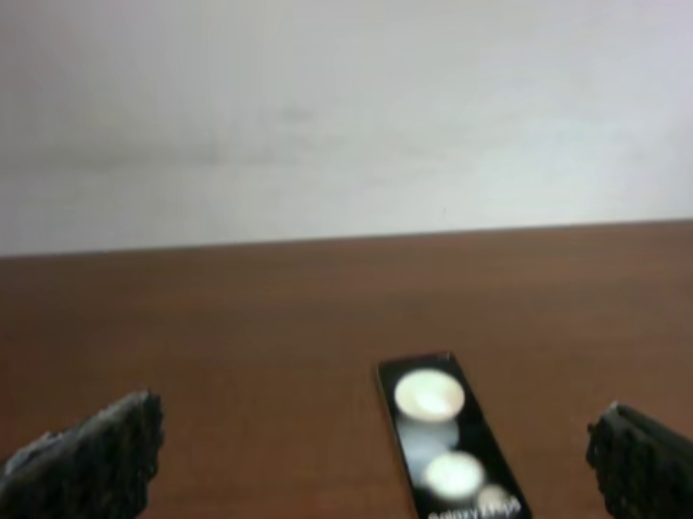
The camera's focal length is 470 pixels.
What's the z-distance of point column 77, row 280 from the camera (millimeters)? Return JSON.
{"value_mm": 596}
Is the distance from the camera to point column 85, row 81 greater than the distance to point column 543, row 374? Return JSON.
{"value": true}
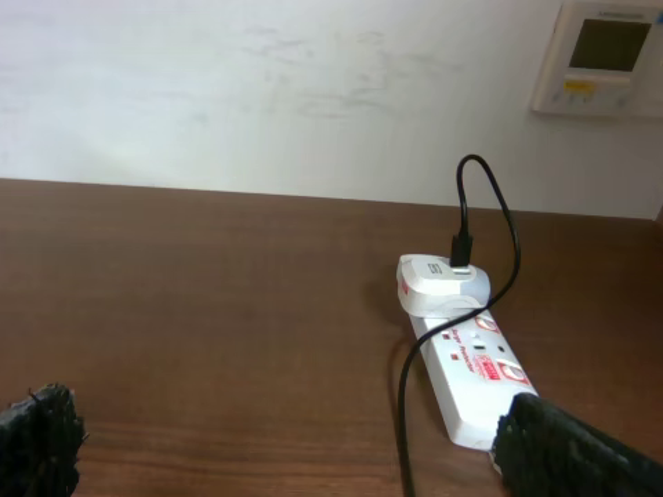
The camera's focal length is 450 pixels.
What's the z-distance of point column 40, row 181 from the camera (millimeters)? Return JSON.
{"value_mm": 580}
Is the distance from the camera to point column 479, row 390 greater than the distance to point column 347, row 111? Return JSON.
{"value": false}
